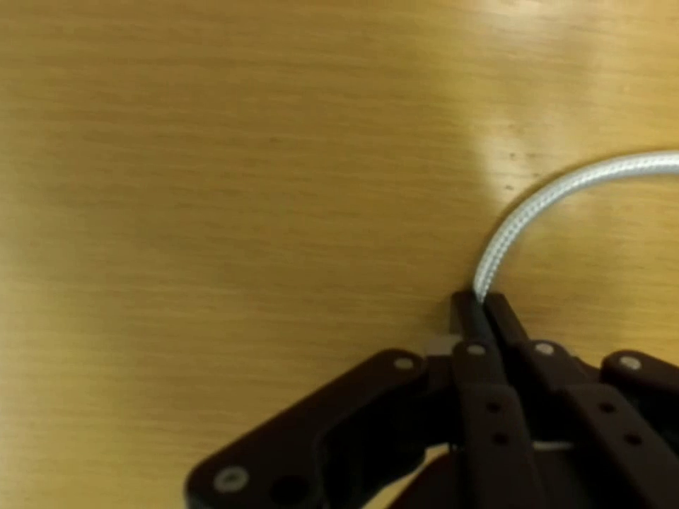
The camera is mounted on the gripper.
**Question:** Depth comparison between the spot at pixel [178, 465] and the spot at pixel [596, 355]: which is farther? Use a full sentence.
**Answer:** Seen from the camera, of the spot at pixel [178, 465] and the spot at pixel [596, 355] the further one is the spot at pixel [178, 465].

